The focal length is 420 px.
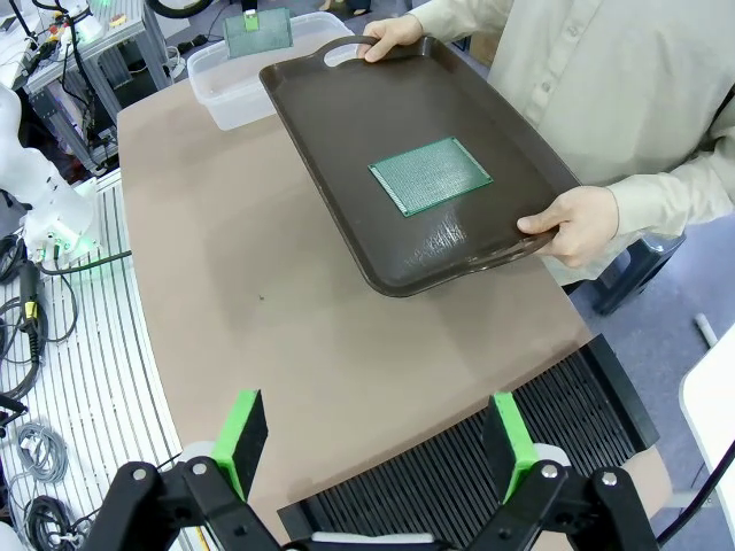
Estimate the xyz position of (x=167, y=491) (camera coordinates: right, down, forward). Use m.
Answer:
(-0.054, 0.056, 0.093)

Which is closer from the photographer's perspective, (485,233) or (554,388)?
(485,233)

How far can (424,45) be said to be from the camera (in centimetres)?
60.8

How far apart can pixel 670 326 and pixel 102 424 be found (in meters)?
1.96

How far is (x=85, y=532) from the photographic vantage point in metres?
0.54

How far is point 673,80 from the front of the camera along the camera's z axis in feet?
1.18

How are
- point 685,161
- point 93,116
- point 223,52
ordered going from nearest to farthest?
1. point 685,161
2. point 223,52
3. point 93,116

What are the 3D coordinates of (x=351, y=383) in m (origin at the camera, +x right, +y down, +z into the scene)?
(-0.022, 0.132, 0.537)

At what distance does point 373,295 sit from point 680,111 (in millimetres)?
494

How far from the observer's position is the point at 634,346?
141.0 centimetres

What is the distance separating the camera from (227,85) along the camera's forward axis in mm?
807

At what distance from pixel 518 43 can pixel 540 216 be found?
0.985ft

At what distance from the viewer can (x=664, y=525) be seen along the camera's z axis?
42.22 inches

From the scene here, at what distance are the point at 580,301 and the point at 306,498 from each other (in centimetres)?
139.8

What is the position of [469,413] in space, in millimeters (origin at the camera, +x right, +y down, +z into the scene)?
(132, 170, 515)

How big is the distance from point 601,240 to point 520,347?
0.645 feet

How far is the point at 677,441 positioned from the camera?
1231 mm

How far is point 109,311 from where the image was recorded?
0.73m

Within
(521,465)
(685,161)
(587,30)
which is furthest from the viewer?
(685,161)

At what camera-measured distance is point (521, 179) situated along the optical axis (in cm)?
49.3

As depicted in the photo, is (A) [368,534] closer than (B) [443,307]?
Yes

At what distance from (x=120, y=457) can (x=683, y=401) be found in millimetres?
967

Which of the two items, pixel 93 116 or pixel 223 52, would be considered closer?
pixel 223 52
